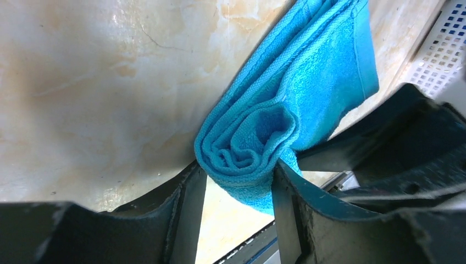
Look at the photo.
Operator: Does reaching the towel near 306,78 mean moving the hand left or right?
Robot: right
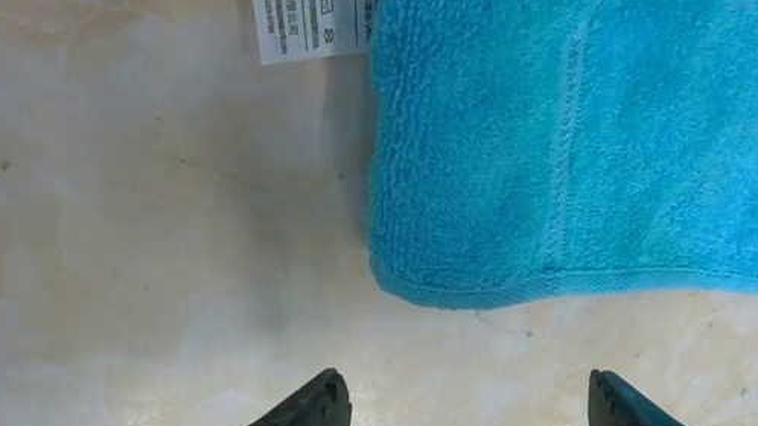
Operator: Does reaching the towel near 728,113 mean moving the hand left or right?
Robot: right
